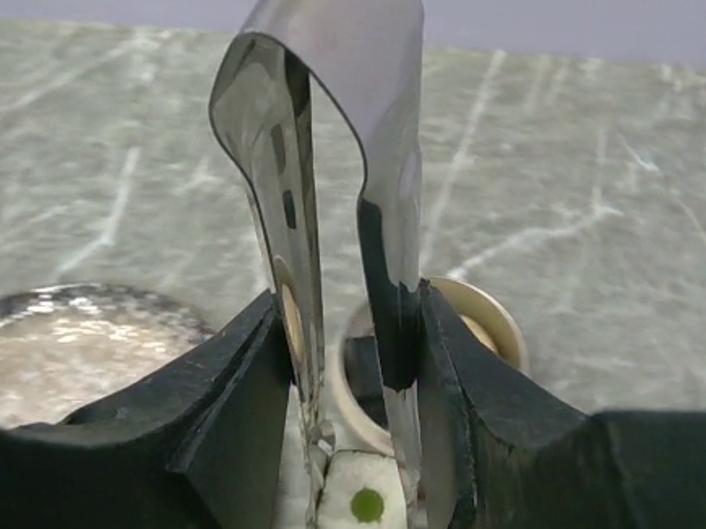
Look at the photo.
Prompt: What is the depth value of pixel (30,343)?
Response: Maybe 42.9cm.

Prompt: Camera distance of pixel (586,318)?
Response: 44.5cm or so.

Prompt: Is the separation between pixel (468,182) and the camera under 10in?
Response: no

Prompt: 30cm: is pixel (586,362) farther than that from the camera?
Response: yes

